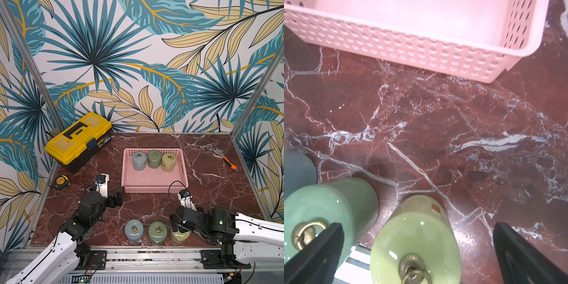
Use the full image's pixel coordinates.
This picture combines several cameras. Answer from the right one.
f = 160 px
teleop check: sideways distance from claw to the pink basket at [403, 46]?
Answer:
1.9 centimeters to the left.
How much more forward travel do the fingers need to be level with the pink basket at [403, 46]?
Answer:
Approximately 16.4 centimeters.
